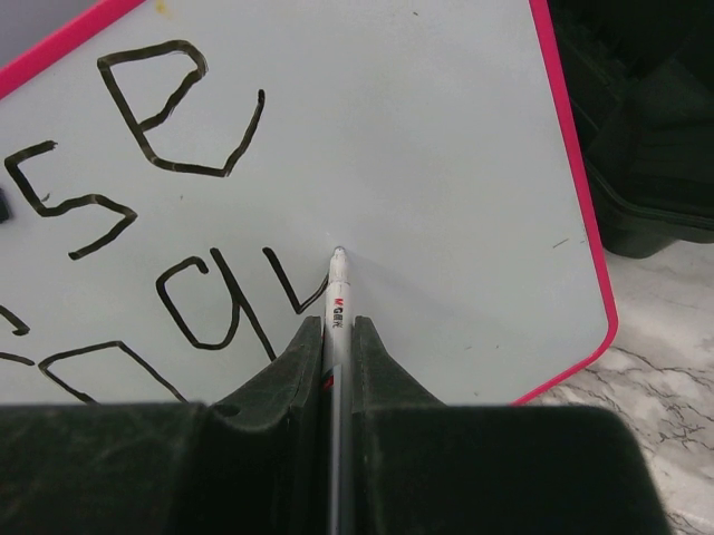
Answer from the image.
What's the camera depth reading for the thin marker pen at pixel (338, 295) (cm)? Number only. 15.5
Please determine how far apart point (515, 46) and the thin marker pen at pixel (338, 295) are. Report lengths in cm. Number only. 11.7
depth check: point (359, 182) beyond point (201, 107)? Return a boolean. true
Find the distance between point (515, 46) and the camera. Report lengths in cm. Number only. 16.6
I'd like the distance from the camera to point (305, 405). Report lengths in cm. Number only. 8.4
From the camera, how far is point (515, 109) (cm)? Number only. 17.9
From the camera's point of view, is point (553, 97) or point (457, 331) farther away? point (457, 331)
